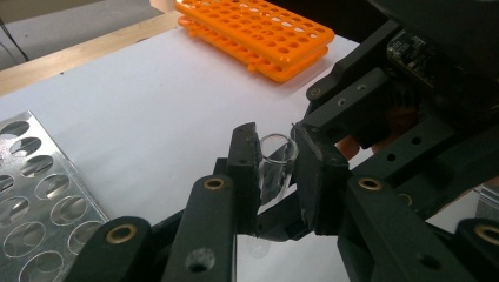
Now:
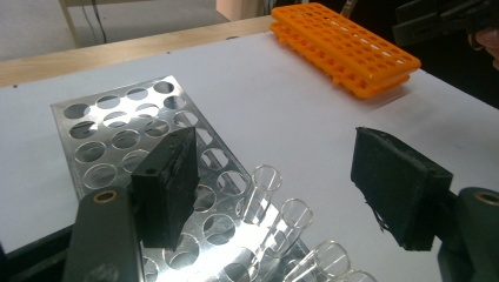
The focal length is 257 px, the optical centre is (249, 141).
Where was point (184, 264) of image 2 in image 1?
out of view
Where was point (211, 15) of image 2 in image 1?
[146, 12]
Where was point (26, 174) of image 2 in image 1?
out of view
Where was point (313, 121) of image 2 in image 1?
[229, 119]
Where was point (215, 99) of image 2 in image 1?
[118, 117]
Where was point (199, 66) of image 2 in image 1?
[99, 82]
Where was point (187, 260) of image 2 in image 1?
out of view
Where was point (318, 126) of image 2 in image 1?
[234, 123]
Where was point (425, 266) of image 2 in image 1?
hidden
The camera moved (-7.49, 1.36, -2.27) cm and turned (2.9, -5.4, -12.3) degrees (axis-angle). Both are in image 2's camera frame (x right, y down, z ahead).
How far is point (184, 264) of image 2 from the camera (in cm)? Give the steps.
Same point in image 1: out of view, so can't triangulate
Depth by eye ~ 13.3 cm
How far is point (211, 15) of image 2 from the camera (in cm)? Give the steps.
Same point in image 1: (146, 12)
Lens distortion: small
With the camera's turn undone = (146, 12) rotated by (-2.9, 5.4, 12.3) degrees = (202, 16)
Shift in x = 202 - 211 = -9 px, too small to triangulate
Depth by eye ~ 216.9 cm
